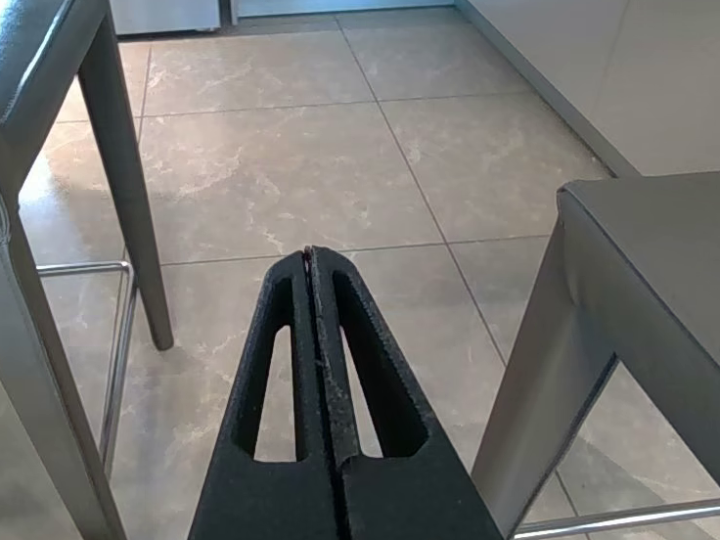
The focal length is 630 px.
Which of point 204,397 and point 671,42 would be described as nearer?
point 204,397

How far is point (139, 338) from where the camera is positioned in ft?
3.163

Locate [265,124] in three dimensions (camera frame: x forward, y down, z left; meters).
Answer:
(1.515, -0.349, 0.231)

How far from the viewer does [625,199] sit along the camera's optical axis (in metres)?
0.322

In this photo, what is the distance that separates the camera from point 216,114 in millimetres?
1540

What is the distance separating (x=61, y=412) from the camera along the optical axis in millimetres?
408

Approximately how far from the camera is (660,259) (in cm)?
28.3

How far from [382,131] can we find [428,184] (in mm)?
236

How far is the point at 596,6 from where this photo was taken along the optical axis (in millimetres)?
1332

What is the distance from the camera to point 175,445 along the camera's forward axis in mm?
821

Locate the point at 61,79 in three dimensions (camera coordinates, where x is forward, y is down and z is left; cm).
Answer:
(43.9, -14.1, 21.9)

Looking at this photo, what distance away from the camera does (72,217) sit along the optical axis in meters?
1.196

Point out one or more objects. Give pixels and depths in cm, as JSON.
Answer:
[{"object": "tiled floor", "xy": [297, 156], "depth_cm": 141.0}]

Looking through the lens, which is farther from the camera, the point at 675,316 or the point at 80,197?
the point at 80,197

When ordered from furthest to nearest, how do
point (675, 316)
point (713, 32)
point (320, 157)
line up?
point (320, 157) > point (713, 32) > point (675, 316)

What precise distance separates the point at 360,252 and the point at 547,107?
73.7cm

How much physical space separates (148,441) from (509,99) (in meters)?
1.255

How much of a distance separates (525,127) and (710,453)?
1385mm
